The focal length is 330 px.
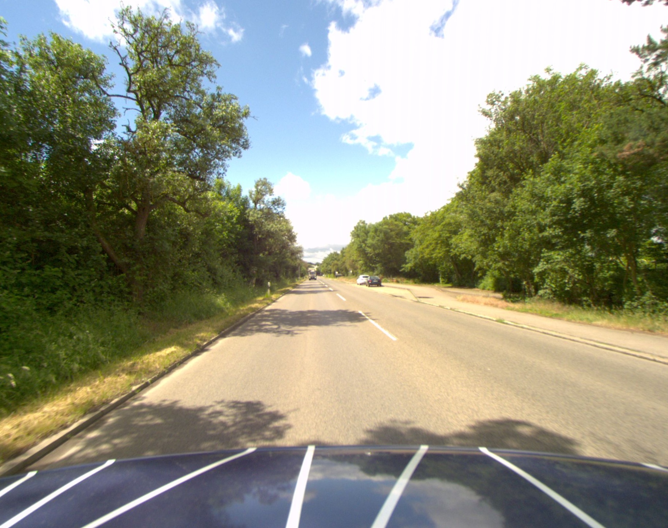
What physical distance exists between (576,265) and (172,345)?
15.5 m

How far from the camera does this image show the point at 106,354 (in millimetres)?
6542

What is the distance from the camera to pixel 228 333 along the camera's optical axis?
9.35 metres

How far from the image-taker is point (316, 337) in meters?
8.67

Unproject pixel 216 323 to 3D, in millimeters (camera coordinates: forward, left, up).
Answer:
(11660, 4274, -2157)

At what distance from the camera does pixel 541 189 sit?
11905mm

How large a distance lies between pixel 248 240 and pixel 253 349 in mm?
24613

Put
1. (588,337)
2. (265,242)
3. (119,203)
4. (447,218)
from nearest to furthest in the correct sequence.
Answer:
(588,337), (119,203), (265,242), (447,218)

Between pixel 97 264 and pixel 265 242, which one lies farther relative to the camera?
pixel 265 242

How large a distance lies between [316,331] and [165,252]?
579 centimetres

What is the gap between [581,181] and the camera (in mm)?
10838

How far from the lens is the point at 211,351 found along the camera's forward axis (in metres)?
7.33

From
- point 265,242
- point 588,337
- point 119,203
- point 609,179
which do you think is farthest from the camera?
point 265,242

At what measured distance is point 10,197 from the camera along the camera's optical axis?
25.3 ft

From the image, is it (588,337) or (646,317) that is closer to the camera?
(588,337)

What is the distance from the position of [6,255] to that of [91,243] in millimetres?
2683

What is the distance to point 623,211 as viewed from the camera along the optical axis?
1052 centimetres

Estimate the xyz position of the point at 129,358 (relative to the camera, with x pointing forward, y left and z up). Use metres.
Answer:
(7.25, 4.71, -2.16)

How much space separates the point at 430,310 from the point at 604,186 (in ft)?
25.3

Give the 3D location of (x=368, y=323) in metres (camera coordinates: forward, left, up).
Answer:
(10.65, -1.06, -1.92)

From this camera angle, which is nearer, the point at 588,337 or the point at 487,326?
the point at 588,337

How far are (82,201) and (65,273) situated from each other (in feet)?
7.96

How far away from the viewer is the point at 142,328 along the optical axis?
9913 mm
